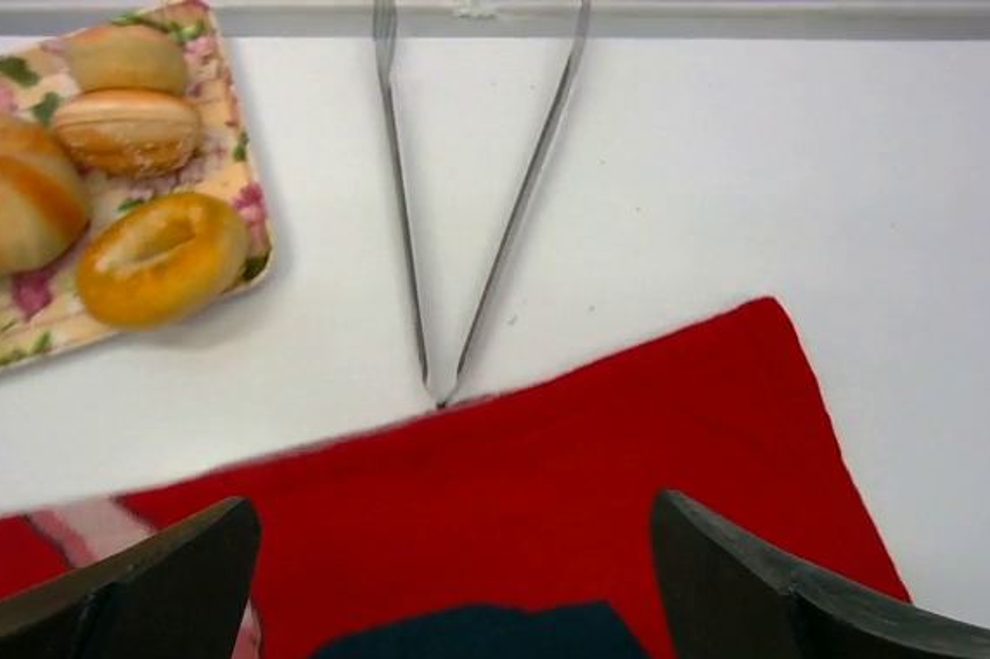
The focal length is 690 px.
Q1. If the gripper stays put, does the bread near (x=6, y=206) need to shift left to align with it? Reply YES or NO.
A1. NO

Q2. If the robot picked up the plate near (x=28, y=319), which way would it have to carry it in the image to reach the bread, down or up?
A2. up

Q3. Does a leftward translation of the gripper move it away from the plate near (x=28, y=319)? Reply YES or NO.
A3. NO

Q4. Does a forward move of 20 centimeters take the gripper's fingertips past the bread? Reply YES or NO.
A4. NO

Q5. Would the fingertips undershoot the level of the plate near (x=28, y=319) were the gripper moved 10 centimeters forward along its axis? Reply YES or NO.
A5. YES

